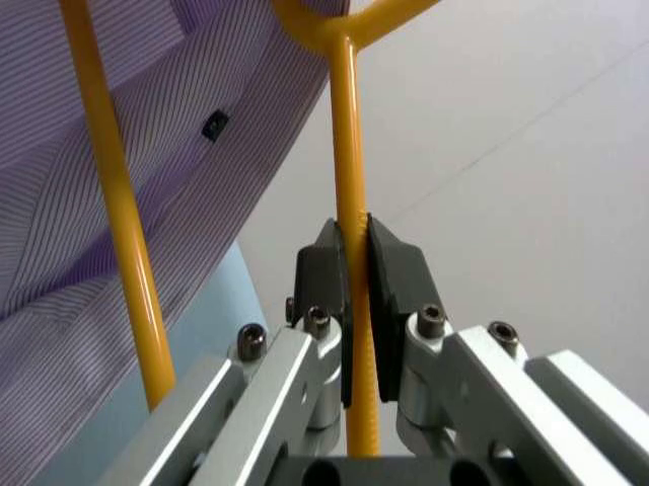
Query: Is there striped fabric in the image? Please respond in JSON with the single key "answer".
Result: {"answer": "yes"}
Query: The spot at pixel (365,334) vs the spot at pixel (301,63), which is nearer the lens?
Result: The spot at pixel (365,334)
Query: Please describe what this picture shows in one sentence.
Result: A metal gripper with black fingertips holds a yellow-orange rod, with a second such rod and purple striped fabric to the left against a pale background.
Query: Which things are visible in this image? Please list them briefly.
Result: Gripper, yellow-orange rods, striped purple fabric, pale surface
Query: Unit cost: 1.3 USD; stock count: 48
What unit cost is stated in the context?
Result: 1.3 USD
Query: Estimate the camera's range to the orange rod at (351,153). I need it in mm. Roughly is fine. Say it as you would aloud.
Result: One hundred twenty-five millimetres
